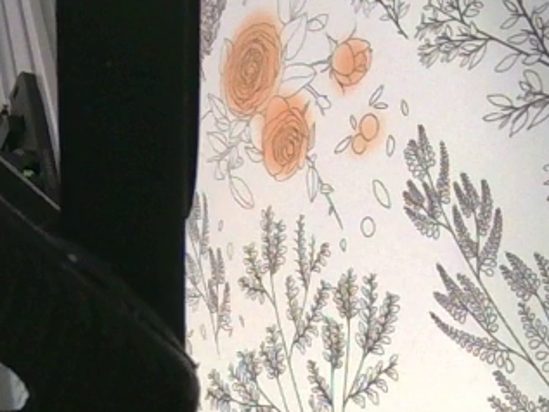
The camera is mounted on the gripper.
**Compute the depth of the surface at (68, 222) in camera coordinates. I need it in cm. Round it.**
7 cm

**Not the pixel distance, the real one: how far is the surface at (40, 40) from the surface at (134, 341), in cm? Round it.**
51 cm

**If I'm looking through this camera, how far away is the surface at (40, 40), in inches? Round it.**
21 in

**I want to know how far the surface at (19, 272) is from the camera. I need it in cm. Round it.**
6 cm

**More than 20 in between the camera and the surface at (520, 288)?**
no

